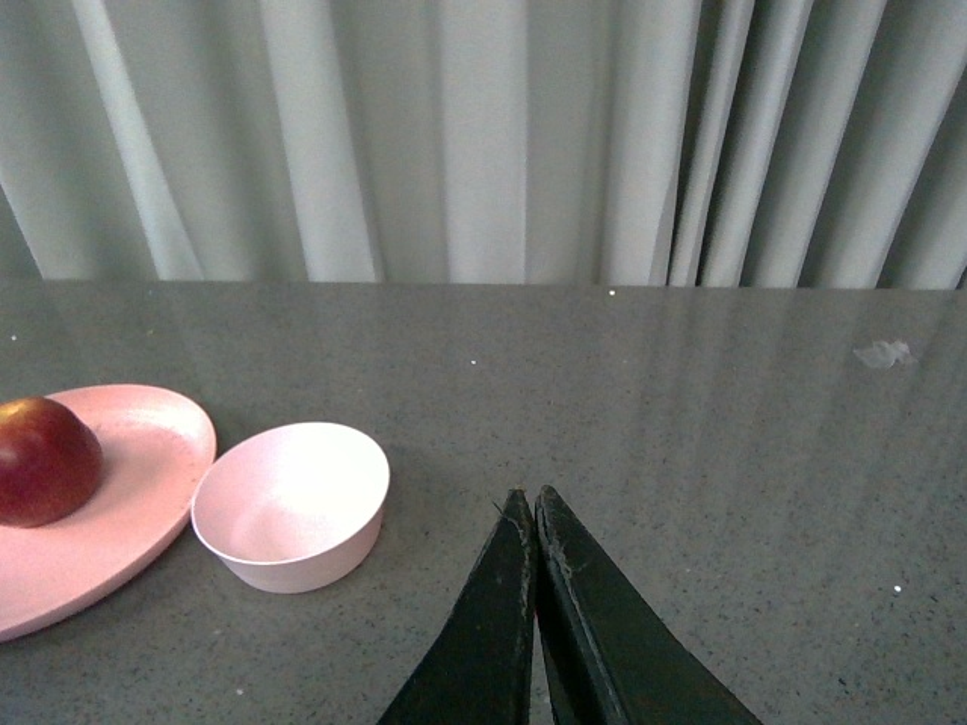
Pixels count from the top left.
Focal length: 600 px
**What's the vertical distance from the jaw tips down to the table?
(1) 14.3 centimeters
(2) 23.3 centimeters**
2

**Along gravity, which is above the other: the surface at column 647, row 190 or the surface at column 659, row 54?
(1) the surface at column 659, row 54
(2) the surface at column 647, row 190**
1

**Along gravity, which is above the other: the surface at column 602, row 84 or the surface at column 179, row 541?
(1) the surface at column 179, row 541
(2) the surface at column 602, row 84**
2

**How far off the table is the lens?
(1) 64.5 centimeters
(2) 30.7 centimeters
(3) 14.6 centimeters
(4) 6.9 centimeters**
2

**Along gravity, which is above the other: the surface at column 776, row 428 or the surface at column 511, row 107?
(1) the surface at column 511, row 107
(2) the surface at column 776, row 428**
1

